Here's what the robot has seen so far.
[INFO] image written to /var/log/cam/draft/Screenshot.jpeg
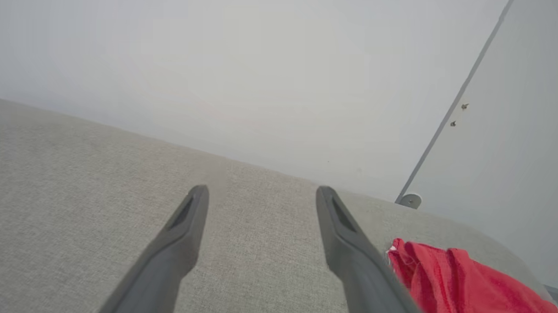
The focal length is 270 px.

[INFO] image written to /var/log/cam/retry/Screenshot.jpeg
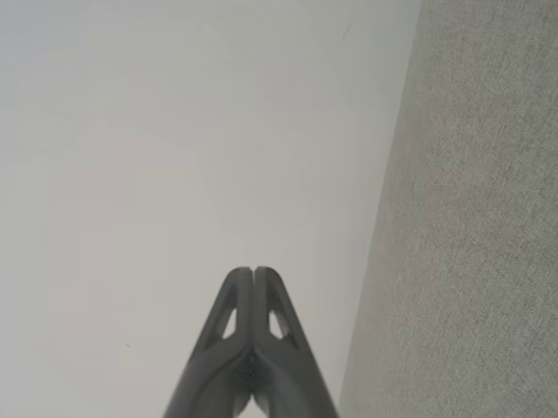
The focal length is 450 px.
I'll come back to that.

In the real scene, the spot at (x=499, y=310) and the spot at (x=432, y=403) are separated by 98 mm, point to point.
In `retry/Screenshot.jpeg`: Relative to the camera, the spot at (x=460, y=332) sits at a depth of 249 mm.
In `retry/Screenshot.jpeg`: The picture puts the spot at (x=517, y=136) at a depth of 202 mm.
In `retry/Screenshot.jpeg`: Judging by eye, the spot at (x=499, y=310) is 215 mm from the camera.
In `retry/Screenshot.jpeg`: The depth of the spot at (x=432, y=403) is 281 mm.
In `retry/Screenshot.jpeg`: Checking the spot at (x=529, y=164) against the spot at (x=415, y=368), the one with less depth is the spot at (x=529, y=164).
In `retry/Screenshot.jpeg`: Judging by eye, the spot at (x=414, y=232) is 314 mm from the camera.
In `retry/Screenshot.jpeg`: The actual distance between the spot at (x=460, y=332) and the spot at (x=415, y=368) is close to 69 mm.
